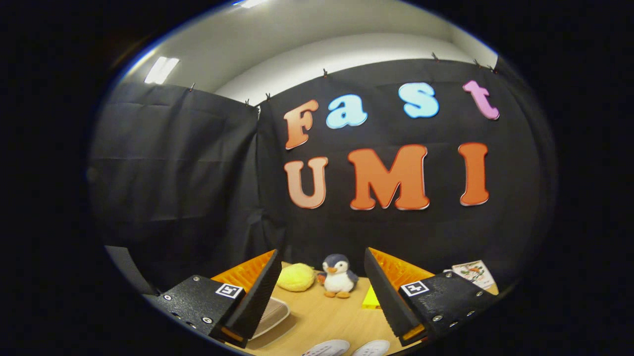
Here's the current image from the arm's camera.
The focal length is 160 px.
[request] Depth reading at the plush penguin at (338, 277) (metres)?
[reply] 0.502 metres.
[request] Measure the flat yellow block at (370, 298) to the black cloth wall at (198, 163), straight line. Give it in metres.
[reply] 1.209 metres.
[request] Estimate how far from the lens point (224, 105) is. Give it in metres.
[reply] 1.005 metres.
